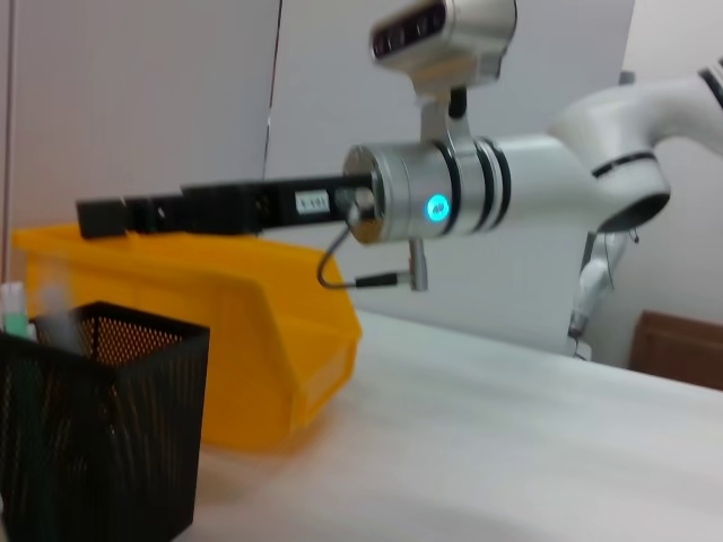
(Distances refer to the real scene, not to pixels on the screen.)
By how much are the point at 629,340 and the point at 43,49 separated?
267.1 cm

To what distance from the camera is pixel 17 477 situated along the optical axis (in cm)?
31.9

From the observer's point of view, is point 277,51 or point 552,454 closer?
point 552,454

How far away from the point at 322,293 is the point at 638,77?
95.85 inches

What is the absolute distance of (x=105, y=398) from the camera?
11.60 inches

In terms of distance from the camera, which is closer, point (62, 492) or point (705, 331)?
point (62, 492)

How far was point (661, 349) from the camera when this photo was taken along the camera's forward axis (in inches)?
93.06

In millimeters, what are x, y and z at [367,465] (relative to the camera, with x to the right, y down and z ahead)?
(9, 130, 469)

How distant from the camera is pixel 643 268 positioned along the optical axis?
8.978 feet

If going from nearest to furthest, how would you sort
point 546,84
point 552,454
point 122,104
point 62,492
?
point 62,492 < point 552,454 < point 122,104 < point 546,84

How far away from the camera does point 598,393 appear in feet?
2.212

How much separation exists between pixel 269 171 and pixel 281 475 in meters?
0.519

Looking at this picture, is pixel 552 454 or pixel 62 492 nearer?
pixel 62 492

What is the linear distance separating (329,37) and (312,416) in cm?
53.2

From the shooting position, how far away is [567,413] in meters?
0.613

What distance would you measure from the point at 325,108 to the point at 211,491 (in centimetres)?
55.4

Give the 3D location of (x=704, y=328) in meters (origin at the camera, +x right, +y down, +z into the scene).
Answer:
(1.290, 0.198, 2.563)

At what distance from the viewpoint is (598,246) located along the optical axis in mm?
2182

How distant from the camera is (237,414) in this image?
1.483ft

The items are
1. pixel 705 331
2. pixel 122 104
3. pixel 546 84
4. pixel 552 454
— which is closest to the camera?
pixel 552 454

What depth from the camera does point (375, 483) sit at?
1.463ft

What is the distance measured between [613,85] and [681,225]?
7.040 ft

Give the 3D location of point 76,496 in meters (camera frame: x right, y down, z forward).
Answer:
(-0.123, 0.099, 0.309)
